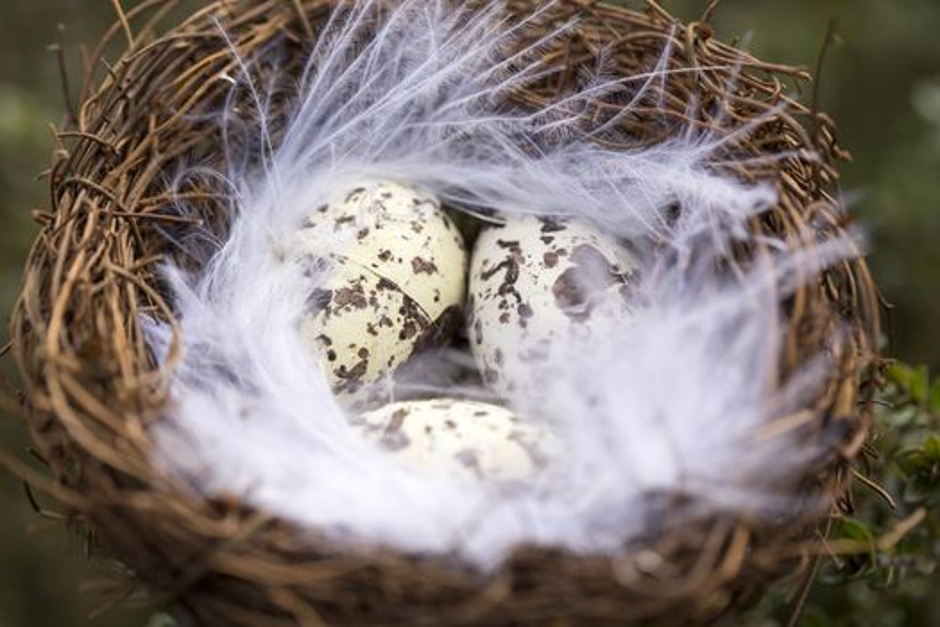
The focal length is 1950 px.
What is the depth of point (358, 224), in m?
0.271
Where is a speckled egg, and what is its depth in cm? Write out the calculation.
Pixel: (380, 283)
Endpoints: (355, 405), (401, 185)
Size in the image = √((401 - 355)² + (405 - 185)²) = 225 px
True size ≈ 3.1 cm
Distance from the camera = focal length · true size / size in the image = 1950 · 3.1 / 225 = 26.9 cm
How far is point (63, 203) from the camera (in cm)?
25.4
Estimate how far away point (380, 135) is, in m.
0.281
